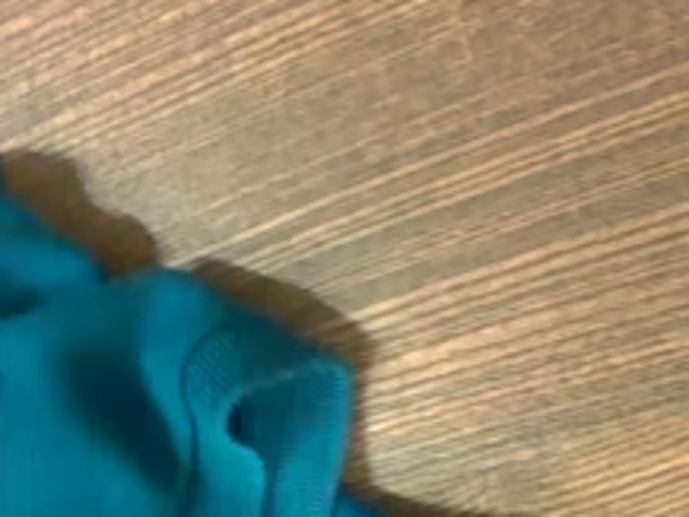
**Question:** Work out how much farther point (265,150) lies from the camera than point (646,420) does. No need to be exact. Don't use digits.
**Answer:** four centimetres

**Question:** camera to point (620,122) distance pls
No need to be exact. Don't use digits.
**Answer:** twenty-two centimetres

**Question:** Quick one: depth of point (541,52)? No need to be exact. Don't use digits.
**Answer:** twenty-three centimetres

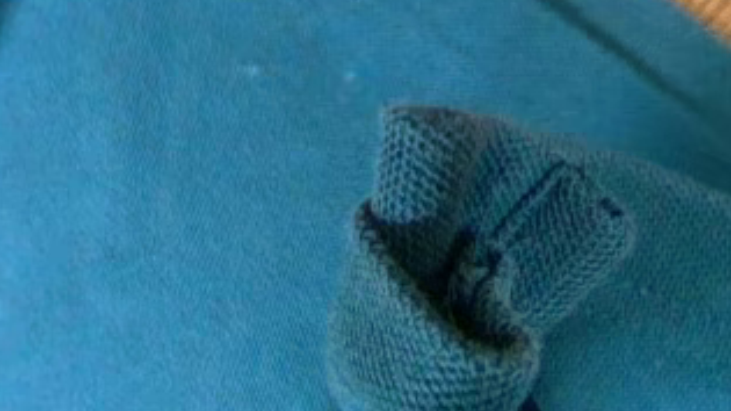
**Question:** Work out how much farther point (38,166) lies from the camera than point (625,63) does. No need to be exact. Don't use digits.
**Answer:** nine centimetres

**Question:** camera to point (729,296) distance pls
No need to be exact. Don't use digits.
**Answer:** thirteen centimetres

**Question:** Quick one: depth of point (504,22)? No need to be exact. Don't use digits.
**Answer:** fifteen centimetres

